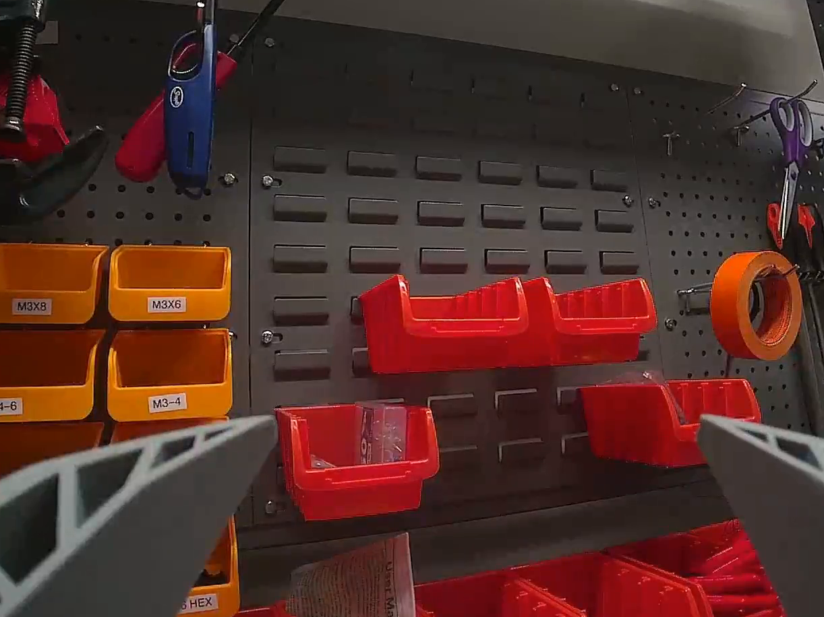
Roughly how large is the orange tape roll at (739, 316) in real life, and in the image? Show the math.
Real span ≈ 11.3 cm
Edge pixels: (756, 252), (756, 359)
Span in the image = 359 − 252 = 107 px
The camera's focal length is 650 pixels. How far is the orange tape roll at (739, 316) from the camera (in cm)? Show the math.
Distance from the camera = focal length × real span / span in the image = 650 × 11.3 / 107 = 68.6 cm
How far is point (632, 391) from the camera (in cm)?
61.2
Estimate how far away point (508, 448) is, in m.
0.665
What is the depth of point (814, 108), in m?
0.969
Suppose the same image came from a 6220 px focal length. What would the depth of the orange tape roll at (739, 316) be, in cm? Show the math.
Distance from the camera = focal length × real span / span in the image = 6220 × 11.3 / 107 = 656.9 cm
